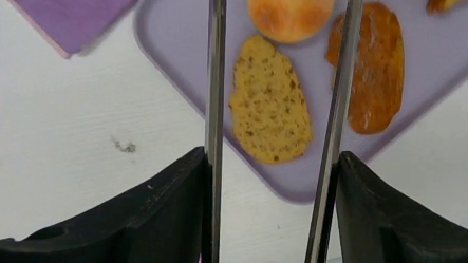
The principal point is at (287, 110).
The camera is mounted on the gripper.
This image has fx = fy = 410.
> What is the position of the small slice expressed in the camera frame? Axes: x right, y down, z forward. Answer in millimetres.
(-14, -5, 322)
